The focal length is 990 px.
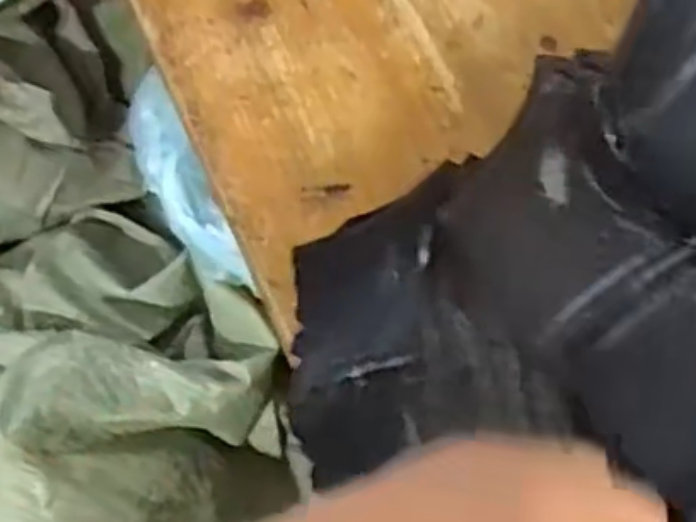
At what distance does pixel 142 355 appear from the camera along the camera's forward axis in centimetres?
87.8

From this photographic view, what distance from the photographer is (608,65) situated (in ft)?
1.430

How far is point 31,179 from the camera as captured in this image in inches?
43.66

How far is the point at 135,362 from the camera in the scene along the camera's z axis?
86.9 cm

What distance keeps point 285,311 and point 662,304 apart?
0.607ft

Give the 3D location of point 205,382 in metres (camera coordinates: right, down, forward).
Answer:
(-0.126, 0.109, 0.872)

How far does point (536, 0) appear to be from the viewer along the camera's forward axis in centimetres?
59.8

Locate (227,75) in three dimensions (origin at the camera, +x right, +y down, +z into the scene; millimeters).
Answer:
(-68, -105, 568)

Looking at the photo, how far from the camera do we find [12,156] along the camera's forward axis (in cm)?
109.8

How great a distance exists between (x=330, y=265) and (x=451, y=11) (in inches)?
7.77

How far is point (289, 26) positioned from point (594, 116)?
0.739 ft

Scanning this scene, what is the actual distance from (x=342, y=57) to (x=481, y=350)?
0.782ft

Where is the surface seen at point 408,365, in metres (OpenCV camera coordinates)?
(0.026, 0.045, 0.424)

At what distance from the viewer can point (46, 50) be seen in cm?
116.5

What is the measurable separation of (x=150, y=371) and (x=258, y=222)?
397 millimetres

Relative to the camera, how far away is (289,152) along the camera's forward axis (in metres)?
0.538

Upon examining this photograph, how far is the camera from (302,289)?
0.487 metres
